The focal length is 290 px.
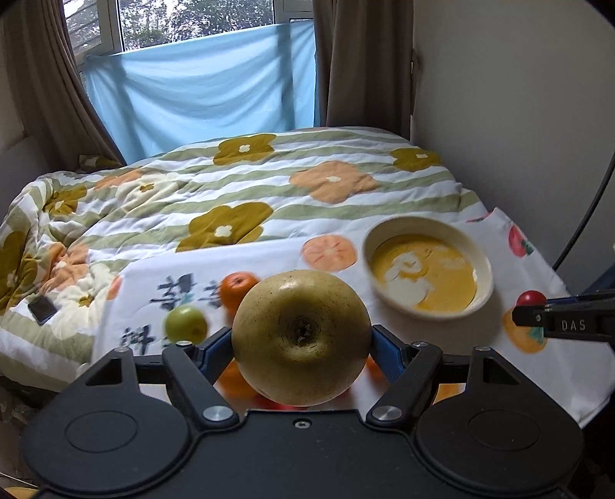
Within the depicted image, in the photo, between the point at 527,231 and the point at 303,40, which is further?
the point at 303,40

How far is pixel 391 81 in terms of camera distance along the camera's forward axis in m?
1.244

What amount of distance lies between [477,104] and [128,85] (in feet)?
5.570

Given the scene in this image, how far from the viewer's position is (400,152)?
108.5cm

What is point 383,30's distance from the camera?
103.7 centimetres

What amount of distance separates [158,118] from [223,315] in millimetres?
1478

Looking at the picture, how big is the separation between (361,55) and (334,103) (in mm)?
311

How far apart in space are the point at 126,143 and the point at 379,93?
1.458 meters

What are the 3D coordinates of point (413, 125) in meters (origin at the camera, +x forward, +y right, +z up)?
(1.353, 0.605, 0.771)

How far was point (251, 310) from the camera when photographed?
12.6 cm

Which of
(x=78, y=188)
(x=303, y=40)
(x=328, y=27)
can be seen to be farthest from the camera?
(x=303, y=40)

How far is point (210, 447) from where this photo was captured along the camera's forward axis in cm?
5.0

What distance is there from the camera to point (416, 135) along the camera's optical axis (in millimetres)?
1352

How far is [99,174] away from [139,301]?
3.766 ft

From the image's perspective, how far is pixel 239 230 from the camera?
76.8 cm

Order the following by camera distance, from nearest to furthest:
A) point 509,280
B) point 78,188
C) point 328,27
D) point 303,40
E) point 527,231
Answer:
point 509,280, point 527,231, point 78,188, point 328,27, point 303,40

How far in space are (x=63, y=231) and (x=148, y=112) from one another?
874 millimetres

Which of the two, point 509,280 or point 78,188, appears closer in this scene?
point 509,280

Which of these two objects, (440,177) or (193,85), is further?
(193,85)

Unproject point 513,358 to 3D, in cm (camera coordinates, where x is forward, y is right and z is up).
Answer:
(27.8, 26.9, -11.8)

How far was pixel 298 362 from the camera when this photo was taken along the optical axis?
4.61 inches

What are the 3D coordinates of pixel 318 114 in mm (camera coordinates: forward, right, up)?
(1436, 90, 844)

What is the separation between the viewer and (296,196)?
2.839ft
